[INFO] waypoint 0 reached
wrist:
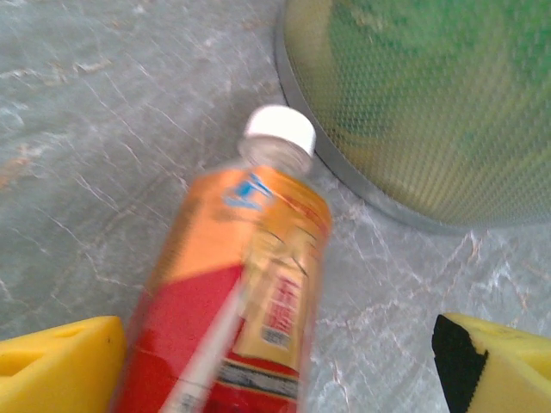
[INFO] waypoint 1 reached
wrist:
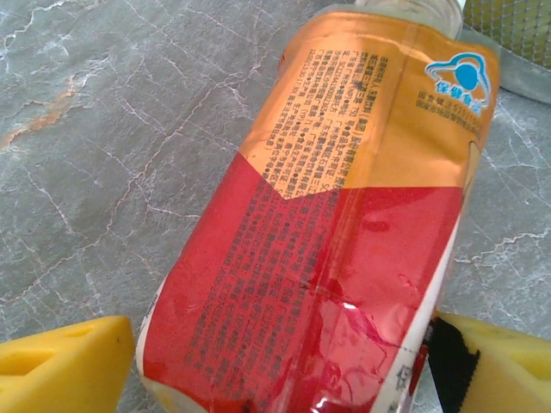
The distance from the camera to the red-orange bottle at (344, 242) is 61 millimetres.
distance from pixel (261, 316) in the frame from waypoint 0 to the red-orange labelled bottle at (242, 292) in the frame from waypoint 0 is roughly 8 millimetres
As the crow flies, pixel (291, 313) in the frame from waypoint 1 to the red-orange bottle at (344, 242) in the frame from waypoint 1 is 16 millimetres.
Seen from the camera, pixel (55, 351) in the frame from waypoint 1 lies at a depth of 72 millimetres.
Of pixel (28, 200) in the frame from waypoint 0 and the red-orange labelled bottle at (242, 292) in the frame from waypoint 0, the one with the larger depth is pixel (28, 200) in the frame from waypoint 0.
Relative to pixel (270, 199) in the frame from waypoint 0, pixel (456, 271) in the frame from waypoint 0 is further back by 90 millimetres.
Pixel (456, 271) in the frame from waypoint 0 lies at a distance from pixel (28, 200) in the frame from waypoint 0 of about 222 millimetres.
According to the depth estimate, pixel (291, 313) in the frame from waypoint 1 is 59 millimetres from the camera.
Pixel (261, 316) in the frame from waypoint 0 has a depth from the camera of 93 millimetres.
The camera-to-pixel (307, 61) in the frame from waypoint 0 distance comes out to 164 millimetres.
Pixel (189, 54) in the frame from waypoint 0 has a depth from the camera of 179 millimetres.
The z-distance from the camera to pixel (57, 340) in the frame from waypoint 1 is 77 millimetres.
